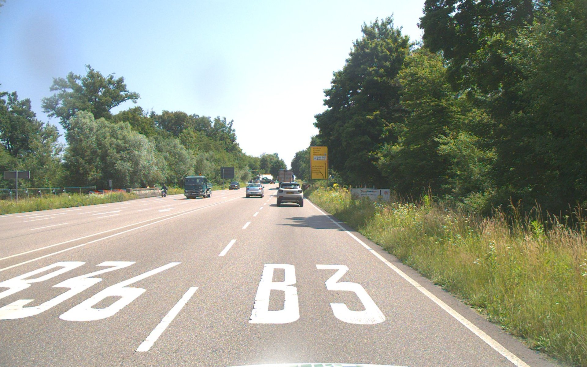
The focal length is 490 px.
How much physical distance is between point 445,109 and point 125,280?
95.3 ft

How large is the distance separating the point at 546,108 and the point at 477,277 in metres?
10.9

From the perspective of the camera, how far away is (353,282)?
7700 millimetres

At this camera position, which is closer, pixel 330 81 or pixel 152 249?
pixel 152 249

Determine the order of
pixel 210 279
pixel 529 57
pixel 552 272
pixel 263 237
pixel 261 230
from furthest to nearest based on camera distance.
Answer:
pixel 529 57, pixel 261 230, pixel 263 237, pixel 210 279, pixel 552 272

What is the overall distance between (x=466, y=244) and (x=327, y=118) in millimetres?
48067

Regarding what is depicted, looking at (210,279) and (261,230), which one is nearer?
(210,279)

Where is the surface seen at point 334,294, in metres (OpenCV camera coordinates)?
(0.51, 1.51, 6.84)

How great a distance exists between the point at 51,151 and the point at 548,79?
62.6 m

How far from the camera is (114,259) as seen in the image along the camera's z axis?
9570mm

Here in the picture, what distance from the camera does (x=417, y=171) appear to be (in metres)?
35.9

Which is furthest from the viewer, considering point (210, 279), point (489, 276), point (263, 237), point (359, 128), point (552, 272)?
point (359, 128)

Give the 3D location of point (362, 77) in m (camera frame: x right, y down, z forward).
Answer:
(6.81, -10.40, 52.23)

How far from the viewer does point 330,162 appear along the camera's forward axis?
194 feet

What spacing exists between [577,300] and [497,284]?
5.57ft

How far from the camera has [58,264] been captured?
8927mm

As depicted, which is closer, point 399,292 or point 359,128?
point 399,292

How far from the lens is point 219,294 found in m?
6.80

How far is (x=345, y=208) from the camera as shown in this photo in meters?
23.0

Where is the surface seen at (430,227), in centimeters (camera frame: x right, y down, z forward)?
(306, 103, 1147)

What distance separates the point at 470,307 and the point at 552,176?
64.6 ft

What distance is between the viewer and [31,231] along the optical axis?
1673cm

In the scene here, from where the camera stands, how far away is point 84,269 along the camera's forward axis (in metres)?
8.53
